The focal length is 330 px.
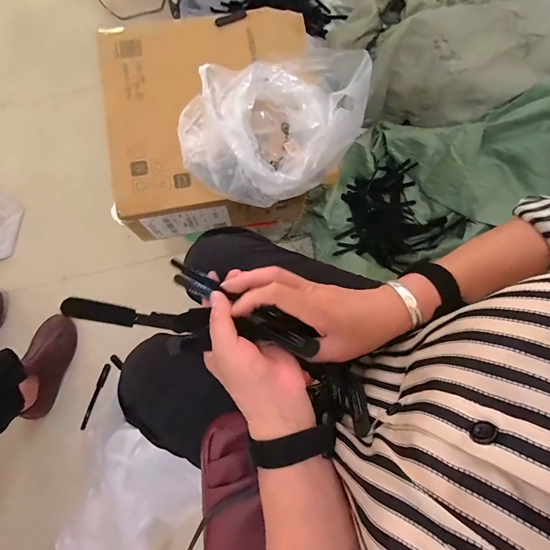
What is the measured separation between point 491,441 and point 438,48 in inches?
32.85

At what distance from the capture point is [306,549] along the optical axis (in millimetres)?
225

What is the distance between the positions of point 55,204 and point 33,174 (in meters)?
0.107

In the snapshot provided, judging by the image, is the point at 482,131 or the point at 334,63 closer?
the point at 334,63

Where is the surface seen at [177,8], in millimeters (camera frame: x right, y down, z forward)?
(-289, -790, 973)

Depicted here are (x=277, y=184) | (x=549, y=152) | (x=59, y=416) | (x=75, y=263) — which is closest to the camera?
(x=277, y=184)

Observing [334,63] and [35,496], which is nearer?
[334,63]

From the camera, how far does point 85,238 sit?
3.727 ft

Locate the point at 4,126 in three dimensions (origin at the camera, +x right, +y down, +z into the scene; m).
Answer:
(-0.842, -0.463, 1.020)

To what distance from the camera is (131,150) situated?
54.5 cm

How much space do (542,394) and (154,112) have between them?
2.092ft

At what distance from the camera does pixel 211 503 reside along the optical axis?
0.309m

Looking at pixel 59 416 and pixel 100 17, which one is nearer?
pixel 59 416

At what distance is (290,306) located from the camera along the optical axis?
0.279 metres

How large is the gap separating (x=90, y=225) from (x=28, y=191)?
198mm

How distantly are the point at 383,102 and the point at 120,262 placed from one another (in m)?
0.991

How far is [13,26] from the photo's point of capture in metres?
1.047

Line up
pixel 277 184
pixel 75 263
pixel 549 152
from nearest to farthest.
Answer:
pixel 277 184
pixel 549 152
pixel 75 263

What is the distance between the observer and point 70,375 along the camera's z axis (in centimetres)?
77.1

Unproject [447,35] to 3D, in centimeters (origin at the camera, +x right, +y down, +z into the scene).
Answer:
(37.8, -52.4, 71.7)

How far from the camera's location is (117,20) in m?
1.009

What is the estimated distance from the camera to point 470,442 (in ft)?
0.480

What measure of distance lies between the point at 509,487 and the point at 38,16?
1.573 m
